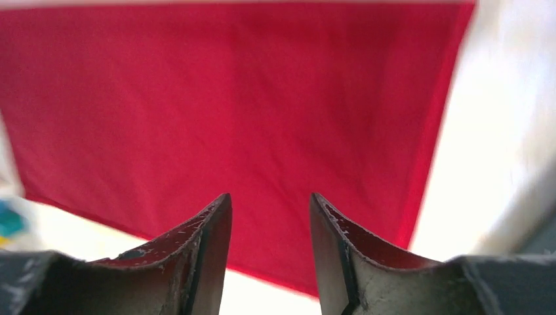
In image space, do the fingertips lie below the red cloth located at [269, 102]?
yes

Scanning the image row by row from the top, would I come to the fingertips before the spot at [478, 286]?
yes

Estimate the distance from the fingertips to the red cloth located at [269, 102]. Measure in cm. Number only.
8.2

